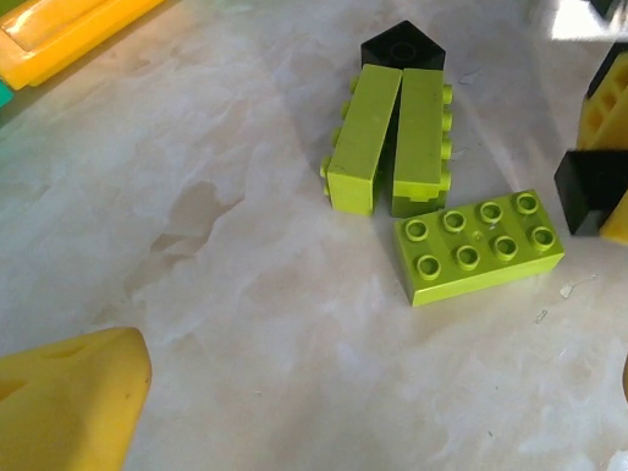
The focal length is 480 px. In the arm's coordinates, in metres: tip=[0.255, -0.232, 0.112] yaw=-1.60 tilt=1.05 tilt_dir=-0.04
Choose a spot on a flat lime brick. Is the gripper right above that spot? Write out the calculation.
Flat lime brick: at (481, 244)
Going straight down, the gripper lands at: (379, 425)
Offset right in the picture: about 0.040 m
Offset up in the picture: about 0.063 m
Picture right, in the arm's axes = (cos(yaw), sin(yaw)) = (cos(-1.60), sin(-1.60)) = (-0.029, -1.000)
Picture up, in the arm's axes = (-sin(yaw), cos(yaw)) = (1.000, -0.029)
Move = offset right * picture right + offset up * picture up = 0.040 * (-0.029, -1.000) + 0.063 * (1.000, -0.029) = (0.062, -0.042) m
Goal = tip + move = (0.255, -0.232) + (0.062, -0.042) = (0.317, -0.274) m
Distance to move = sqrt(0.062^2 + (-0.042)^2) = 0.075 m
Lined up (within 0.02 m)? 0.075 >= 0.02, so no
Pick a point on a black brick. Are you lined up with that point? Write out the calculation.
Black brick: at (402, 47)
Going straight down, the gripper lands at: (379, 425)
Offset right in the picture: about 0.010 m
Offset up in the picture: about 0.172 m
Picture right, in the arm's axes = (cos(yaw), sin(yaw)) = (cos(-1.60), sin(-1.60)) = (-0.029, -1.000)
Picture up, in the arm's axes = (-sin(yaw), cos(yaw)) = (1.000, -0.029)
Move = offset right * picture right + offset up * picture up = 0.010 * (-0.029, -1.000) + 0.172 * (1.000, -0.029) = (0.172, -0.015) m
Goal = tip + move = (0.255, -0.232) + (0.172, -0.015) = (0.427, -0.247) m
Distance to move = sqrt(0.172^2 + (-0.015)^2) = 0.173 m
Lined up (within 0.02 m)? 0.173 >= 0.02, so no
